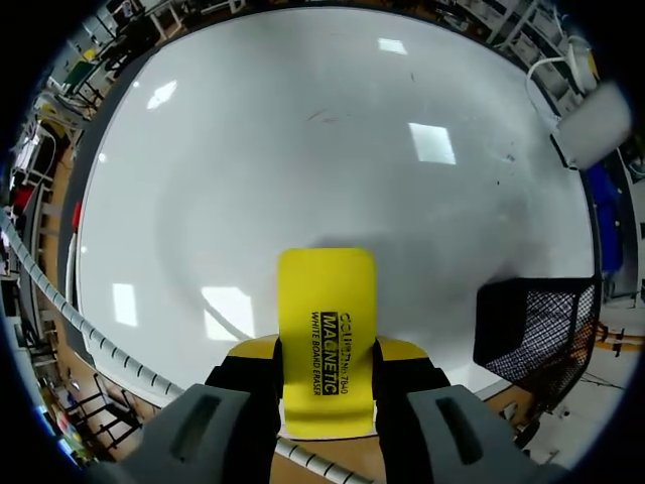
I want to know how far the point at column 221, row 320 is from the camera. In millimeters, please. Approx. 135 millimeters.
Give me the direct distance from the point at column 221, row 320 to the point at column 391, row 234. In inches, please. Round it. Approx. 5 inches.
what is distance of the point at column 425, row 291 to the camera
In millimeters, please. Approx. 141 millimeters.
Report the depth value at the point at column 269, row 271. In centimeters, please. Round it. Approx. 14 centimeters.
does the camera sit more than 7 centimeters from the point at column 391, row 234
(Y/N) Y.
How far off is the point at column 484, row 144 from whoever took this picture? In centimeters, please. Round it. Approx. 16 centimeters.
